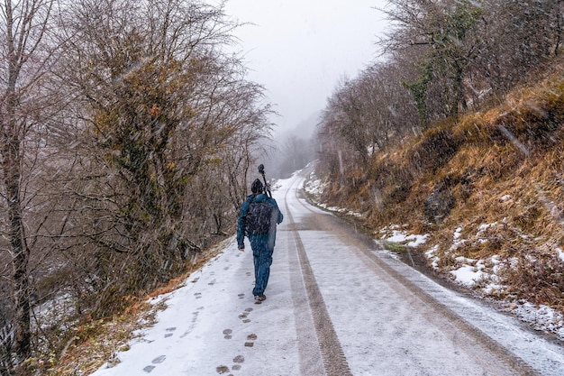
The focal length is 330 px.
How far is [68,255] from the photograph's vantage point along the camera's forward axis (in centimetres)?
832

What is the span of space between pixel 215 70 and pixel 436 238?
25.1 ft

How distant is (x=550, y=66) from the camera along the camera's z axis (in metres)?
9.18

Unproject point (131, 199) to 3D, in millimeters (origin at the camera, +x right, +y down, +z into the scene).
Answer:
(-3803, 295, 8219)

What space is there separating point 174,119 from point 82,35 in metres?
2.66

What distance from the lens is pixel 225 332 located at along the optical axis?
4086 millimetres

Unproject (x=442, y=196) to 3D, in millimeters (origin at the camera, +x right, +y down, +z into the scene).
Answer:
(5138, 259, 10422)

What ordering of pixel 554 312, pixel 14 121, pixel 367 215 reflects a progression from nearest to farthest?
pixel 554 312
pixel 14 121
pixel 367 215

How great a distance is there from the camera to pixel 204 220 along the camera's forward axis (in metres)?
17.3

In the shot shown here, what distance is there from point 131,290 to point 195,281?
98.7 inches

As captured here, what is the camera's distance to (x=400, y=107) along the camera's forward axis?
21.3m

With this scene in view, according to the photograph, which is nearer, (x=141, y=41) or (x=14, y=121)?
(x=14, y=121)

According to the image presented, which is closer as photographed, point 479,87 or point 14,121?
point 14,121

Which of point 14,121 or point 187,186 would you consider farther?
point 187,186

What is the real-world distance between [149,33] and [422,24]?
9.90 meters

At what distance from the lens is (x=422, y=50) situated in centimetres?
1542

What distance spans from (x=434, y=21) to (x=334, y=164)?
21.8 meters

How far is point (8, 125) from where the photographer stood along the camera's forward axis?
203 inches

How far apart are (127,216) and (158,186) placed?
1056 mm

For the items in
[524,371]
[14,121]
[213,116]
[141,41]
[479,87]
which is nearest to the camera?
[524,371]

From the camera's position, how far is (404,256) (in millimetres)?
8266

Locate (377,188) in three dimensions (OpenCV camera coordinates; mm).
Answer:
(5410, 51, 18391)

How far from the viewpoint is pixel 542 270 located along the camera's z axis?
4.93m
